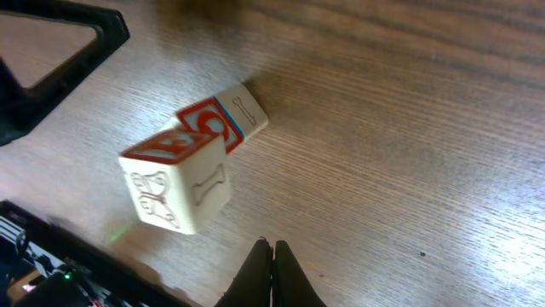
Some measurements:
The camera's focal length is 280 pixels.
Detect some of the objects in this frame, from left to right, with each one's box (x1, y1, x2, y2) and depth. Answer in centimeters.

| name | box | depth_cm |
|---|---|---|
| white and red box | [119, 129, 231, 235] | 10.4 |
| white and red box | [161, 84, 268, 154] | 15.4 |

